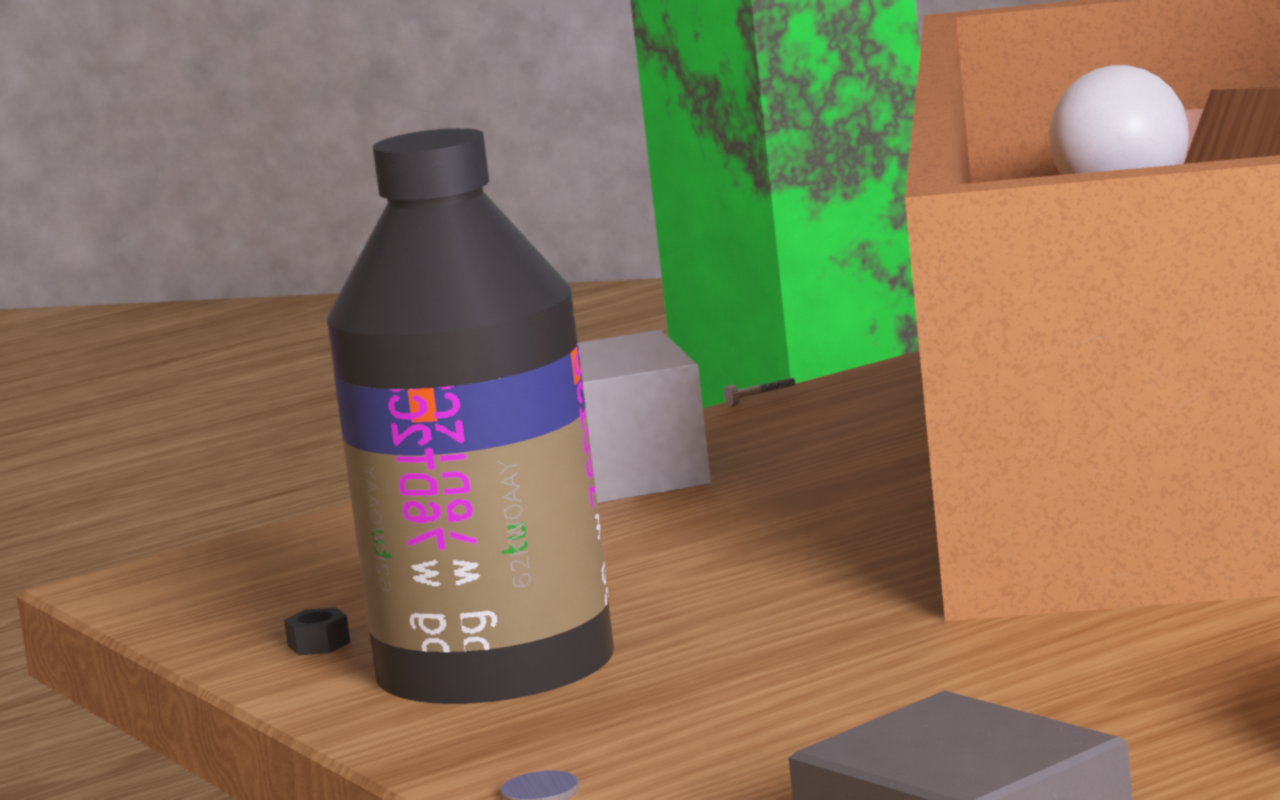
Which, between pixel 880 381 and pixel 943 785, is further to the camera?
pixel 880 381

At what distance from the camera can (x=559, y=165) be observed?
478.1 cm

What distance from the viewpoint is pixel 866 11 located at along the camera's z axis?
2.460 m

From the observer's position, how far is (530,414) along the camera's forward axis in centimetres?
97.9

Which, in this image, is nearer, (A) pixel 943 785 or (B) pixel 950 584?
(A) pixel 943 785

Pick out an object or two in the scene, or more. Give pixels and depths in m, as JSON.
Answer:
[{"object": "bottle", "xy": [466, 441], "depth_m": 0.975}, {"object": "ball", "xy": [1117, 123], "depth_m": 1.114}]

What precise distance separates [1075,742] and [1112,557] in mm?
176

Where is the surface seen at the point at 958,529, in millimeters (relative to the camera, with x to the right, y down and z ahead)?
(87, 36, 1009)

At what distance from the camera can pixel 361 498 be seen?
0.996m

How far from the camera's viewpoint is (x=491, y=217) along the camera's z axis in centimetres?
98.5

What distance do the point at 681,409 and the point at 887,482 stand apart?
0.228 ft

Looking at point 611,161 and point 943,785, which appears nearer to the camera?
point 943,785

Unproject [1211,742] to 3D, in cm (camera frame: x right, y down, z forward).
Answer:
(14.0, 8.4, 90.4)

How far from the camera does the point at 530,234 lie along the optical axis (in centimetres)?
481.8

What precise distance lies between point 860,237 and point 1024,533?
1488 mm

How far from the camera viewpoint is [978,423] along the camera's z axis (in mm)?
1001

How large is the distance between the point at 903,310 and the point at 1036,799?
1.704 meters

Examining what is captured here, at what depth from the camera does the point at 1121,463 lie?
1.000m
